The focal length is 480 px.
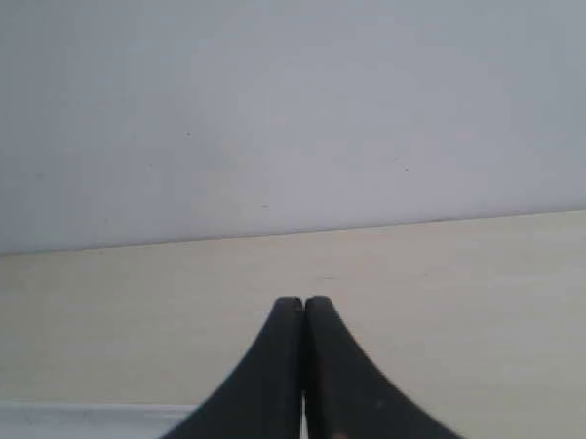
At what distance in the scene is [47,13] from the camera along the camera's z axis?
0.63 metres

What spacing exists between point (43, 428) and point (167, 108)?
16.68 inches

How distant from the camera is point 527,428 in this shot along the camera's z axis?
371mm

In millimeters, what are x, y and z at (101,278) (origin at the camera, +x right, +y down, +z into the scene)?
(-262, 81, 671)

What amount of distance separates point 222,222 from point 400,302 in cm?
32.9

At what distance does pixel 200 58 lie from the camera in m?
0.65

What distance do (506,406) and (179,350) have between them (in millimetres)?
309

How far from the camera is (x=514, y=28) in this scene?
0.60m

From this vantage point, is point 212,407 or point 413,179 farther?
point 413,179

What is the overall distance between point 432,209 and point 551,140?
0.18m

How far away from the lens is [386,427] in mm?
67

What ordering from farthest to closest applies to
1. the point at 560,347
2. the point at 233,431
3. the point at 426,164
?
the point at 426,164, the point at 560,347, the point at 233,431

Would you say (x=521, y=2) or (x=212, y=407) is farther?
(x=521, y=2)

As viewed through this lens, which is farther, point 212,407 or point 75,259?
point 75,259

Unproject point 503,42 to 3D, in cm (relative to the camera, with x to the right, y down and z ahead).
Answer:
(26.9, -22.6, 60.6)

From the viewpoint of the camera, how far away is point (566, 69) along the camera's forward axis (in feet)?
2.02

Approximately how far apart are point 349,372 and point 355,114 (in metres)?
0.61

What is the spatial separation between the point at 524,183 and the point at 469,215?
0.286 feet

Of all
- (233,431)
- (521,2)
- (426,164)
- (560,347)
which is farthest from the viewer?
(426,164)

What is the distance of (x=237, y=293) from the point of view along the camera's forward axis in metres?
0.59

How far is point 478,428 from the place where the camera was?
0.38 m

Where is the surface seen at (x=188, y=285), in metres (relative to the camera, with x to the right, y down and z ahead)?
(-0.135, 0.085, 0.627)

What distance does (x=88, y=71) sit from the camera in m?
0.67
